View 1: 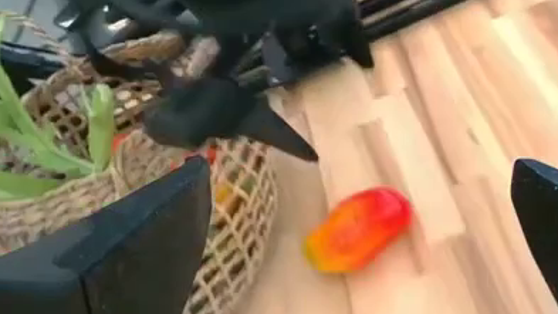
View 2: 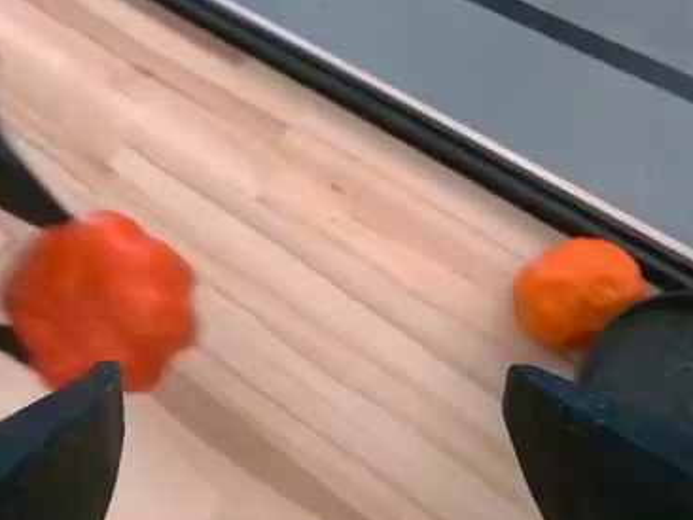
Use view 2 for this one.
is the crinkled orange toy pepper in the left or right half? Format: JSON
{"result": "left"}
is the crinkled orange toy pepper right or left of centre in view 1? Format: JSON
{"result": "right"}
